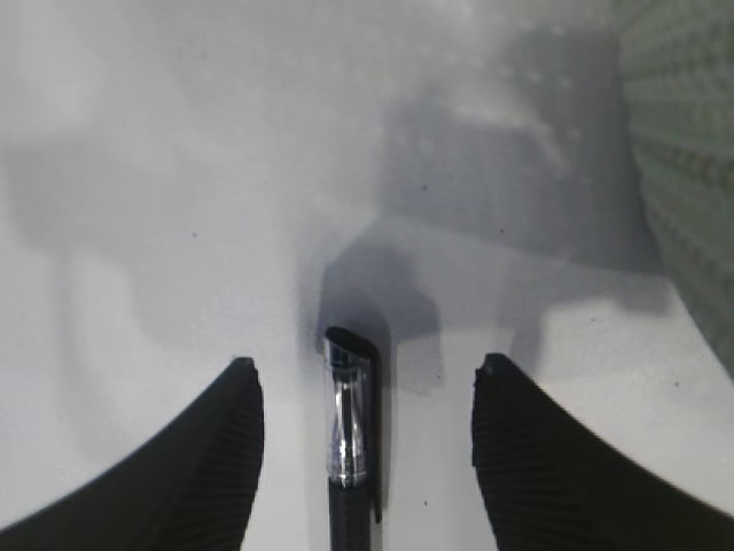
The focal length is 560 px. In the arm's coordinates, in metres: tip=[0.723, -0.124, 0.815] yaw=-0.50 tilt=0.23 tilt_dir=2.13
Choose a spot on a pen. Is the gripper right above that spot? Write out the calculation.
Pen: pixel (350, 355)
Going straight down, the gripper lands at: (372, 349)
Offset right in the picture ~ -0.005 m
Offset up in the picture ~ -0.002 m
Picture right, in the arm's axes = (cos(yaw), sin(yaw)) = (cos(-0.50), sin(-0.50)) = (0.878, -0.479)
Picture up, in the arm's axes = (-sin(yaw), cos(yaw)) = (0.479, 0.878)
Move = offset right * picture right + offset up * picture up = -0.005 * (0.878, -0.479) + (-0.002) * (0.479, 0.878) = (-0.005, 0.001) m
Target = tip + move = (0.723, -0.124) + (-0.005, 0.001) = (0.718, -0.123) m
Distance to move = sqrt((-0.005)**2 + 0.001**2) = 0.005 m
Lined up (within 0.02 m)? 0.005 < 0.02, so yes
